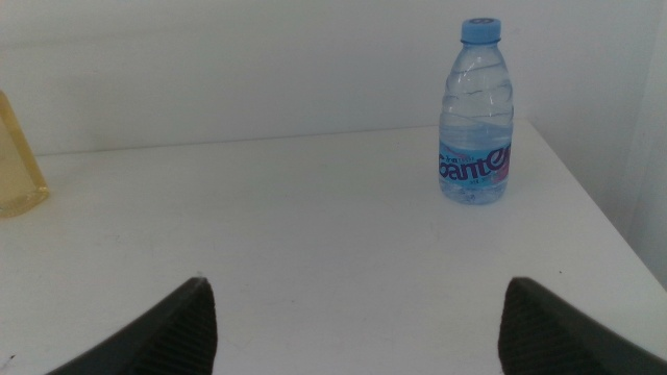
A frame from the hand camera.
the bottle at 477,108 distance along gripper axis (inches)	12.0
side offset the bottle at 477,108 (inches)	right 4.6
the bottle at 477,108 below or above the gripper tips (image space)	above
